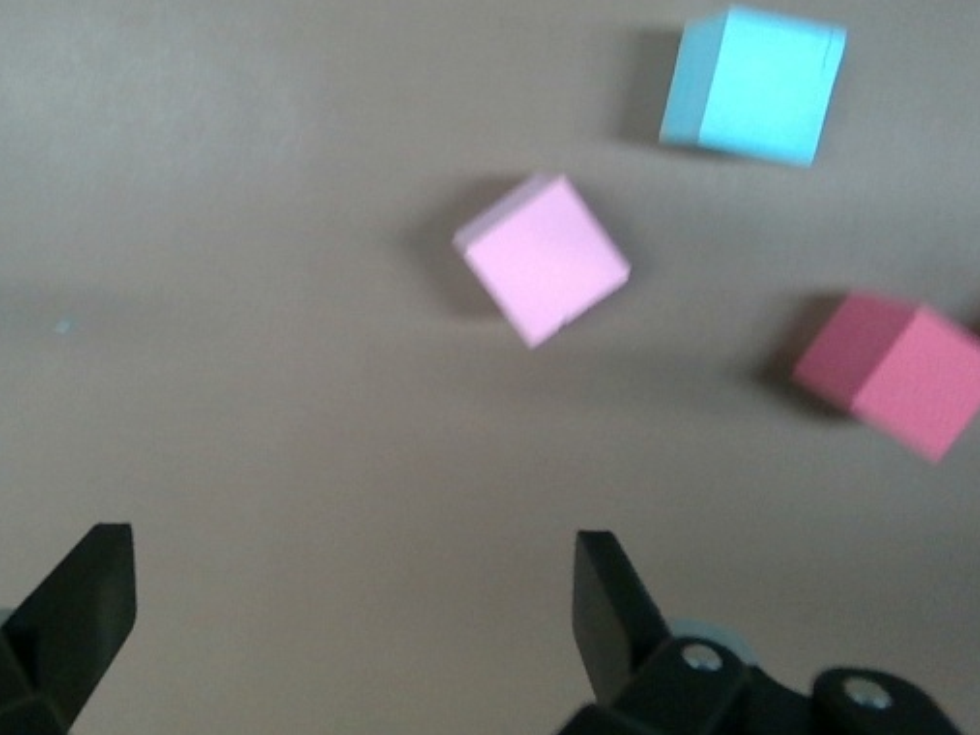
Would pushing the red block at (901,374) toward the gripper mean moving it rightward in the camera's view? Answer in JSON. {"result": "no"}
Which way should the red block at (901,374) be pushed to move it toward the nearest side edge of the photo, right or left? Answer in JSON. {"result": "right"}
Sweeping your gaze down the frame from its upper edge, which would you notice first, the red block at (901,374) or the blue block at (754,84)? Answer in JSON. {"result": "the blue block"}
